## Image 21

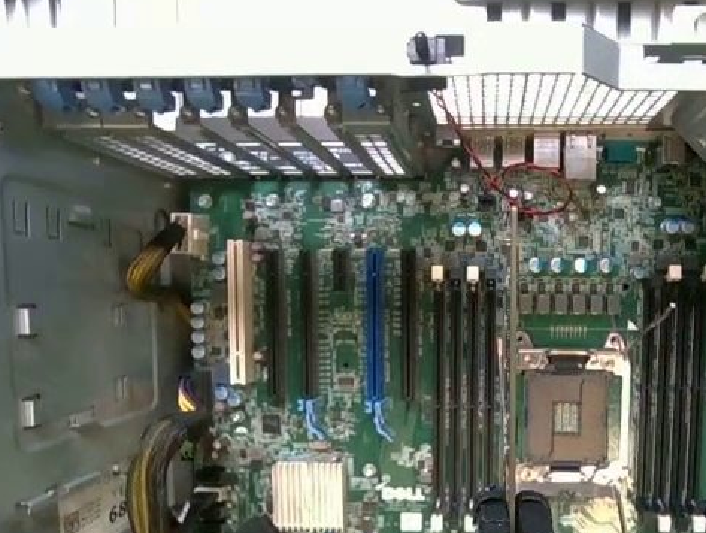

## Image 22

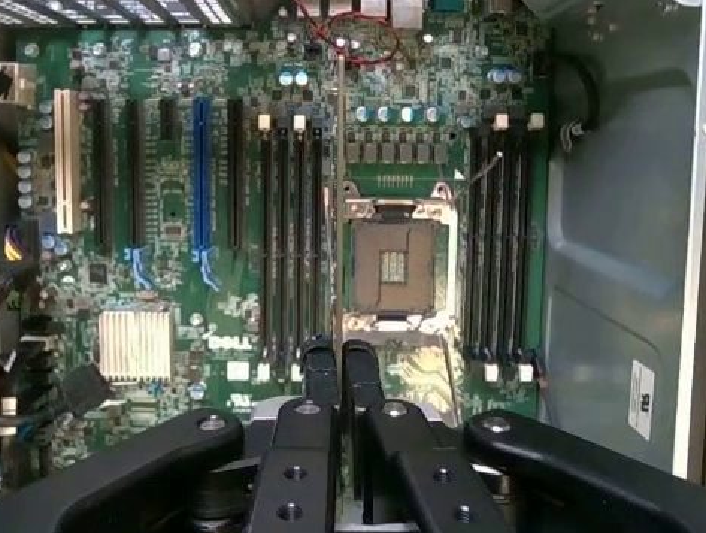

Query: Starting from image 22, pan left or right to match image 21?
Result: Left.
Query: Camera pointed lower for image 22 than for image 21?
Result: Yes.
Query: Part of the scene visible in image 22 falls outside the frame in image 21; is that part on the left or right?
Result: Right.
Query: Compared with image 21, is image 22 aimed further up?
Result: No.
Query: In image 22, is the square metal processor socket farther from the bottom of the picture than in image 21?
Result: Yes.
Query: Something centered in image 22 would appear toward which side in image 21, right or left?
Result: Right.
